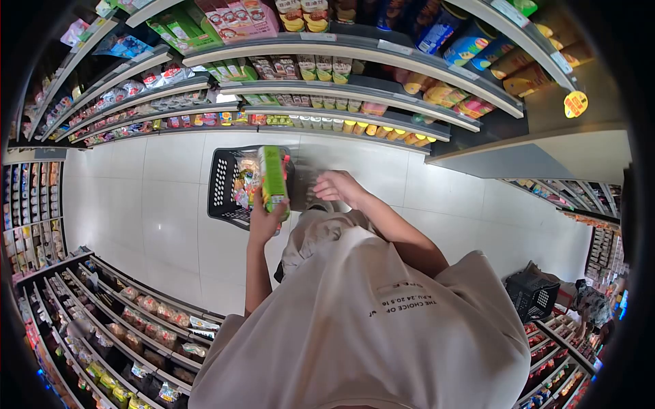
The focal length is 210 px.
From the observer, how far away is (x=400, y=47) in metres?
0.382

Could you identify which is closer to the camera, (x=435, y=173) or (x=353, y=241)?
(x=353, y=241)

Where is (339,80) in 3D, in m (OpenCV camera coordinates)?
(0.084, -0.502, 0.659)

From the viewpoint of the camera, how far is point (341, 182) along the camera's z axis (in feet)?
1.454

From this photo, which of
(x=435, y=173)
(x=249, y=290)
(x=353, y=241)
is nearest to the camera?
(x=353, y=241)

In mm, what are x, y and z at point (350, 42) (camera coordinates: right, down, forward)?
(90, -462, 413)

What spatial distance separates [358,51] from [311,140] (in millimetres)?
987

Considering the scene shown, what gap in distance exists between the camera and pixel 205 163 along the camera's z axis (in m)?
1.498

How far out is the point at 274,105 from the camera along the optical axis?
0.991 m

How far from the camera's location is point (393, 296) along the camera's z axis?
0.233m

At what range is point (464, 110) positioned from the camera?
0.626 metres

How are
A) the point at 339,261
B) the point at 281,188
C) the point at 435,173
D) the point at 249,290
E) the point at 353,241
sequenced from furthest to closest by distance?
the point at 435,173, the point at 281,188, the point at 249,290, the point at 353,241, the point at 339,261

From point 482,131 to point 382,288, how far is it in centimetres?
94.4

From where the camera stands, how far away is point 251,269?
433 mm

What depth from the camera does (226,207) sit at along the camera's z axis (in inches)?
46.18

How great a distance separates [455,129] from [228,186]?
4.439 ft

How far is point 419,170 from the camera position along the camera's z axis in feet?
4.541

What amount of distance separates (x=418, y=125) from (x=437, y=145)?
0.933 ft

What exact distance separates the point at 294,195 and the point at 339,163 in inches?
15.08

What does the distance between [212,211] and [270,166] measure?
0.683 metres

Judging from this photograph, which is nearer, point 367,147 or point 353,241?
point 353,241

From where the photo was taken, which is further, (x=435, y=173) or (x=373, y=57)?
(x=435, y=173)

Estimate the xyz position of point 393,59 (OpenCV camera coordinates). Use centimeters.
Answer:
(21.4, -43.4, 43.3)
